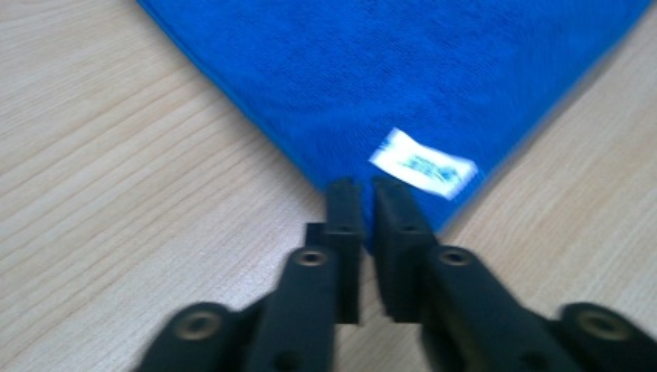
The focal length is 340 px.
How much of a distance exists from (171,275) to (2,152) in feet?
0.330

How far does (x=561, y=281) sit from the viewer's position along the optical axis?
129 millimetres

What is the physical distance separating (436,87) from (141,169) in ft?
0.459

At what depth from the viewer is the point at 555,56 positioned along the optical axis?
0.563 ft

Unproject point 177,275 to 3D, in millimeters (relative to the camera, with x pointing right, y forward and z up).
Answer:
(-58, 128, -34)

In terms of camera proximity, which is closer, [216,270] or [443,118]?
[216,270]

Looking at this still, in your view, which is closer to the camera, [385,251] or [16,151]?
[385,251]

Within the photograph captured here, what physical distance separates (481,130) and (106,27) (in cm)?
20.3

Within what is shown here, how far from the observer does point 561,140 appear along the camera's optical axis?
0.157 metres

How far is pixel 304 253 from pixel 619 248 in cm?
13.8

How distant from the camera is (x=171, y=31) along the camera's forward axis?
0.178m

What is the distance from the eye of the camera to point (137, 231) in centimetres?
13.5

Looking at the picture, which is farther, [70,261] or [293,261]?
[70,261]

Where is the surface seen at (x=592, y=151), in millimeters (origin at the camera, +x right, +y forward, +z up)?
(123, 155, 16)

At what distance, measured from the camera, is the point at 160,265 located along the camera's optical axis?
129mm

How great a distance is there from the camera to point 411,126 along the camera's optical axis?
14.6 cm

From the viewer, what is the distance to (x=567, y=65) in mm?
170

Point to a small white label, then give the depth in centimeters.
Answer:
(422,163), 13.3 centimeters
